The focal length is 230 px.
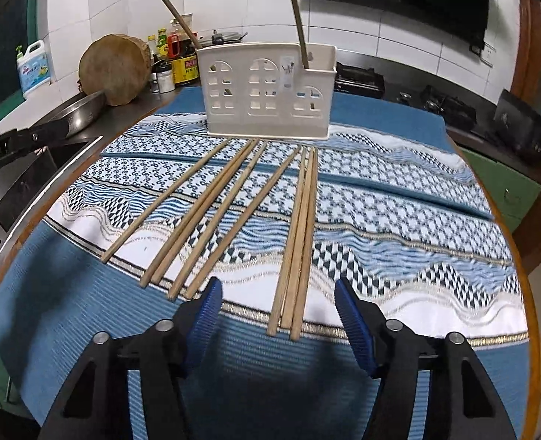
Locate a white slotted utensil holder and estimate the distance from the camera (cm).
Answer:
(266, 89), 27.3 cm

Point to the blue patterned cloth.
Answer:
(389, 201)

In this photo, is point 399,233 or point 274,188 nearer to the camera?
point 399,233

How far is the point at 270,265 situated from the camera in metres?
0.18

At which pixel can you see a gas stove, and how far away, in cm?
(359, 78), 67.4 cm

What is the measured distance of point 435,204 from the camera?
9.04 inches

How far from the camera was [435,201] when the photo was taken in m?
0.23

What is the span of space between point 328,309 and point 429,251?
123 mm

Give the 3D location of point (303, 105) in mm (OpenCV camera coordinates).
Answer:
(44, -158, 287)

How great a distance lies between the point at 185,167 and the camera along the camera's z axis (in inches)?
11.23

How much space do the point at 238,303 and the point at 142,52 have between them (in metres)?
0.80

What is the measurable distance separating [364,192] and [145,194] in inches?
10.21

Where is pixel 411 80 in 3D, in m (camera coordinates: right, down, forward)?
(0.666, -0.673, 0.790)

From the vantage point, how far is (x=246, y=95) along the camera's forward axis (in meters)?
0.28

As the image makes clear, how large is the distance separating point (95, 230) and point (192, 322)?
22.5cm

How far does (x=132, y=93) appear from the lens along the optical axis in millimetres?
620

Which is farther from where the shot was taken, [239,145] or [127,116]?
[127,116]

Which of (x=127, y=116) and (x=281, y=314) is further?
(x=127, y=116)

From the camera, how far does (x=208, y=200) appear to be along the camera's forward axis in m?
0.23

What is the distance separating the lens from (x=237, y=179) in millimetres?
250
